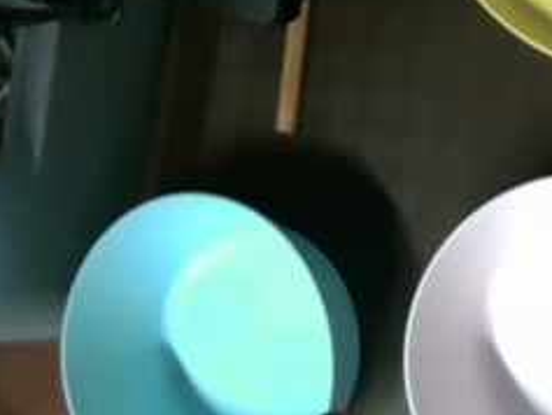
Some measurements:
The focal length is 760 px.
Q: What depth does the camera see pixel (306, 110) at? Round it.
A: approximately 13 inches
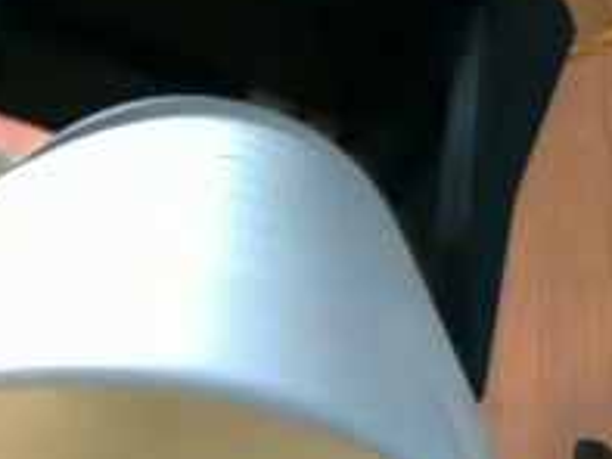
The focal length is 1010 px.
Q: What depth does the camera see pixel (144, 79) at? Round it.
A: approximately 7 inches
